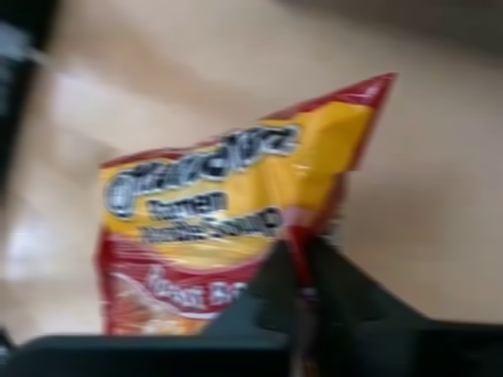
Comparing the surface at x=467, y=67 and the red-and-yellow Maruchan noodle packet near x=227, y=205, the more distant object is the surface at x=467, y=67.
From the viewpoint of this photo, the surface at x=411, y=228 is 0.162 meters away.
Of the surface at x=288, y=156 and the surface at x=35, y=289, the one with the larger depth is the surface at x=35, y=289.
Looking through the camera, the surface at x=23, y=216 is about 0.411 meters away.
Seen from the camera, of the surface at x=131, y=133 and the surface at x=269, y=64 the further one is the surface at x=131, y=133.
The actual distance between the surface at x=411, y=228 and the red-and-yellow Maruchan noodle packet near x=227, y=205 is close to 0.094 meters.
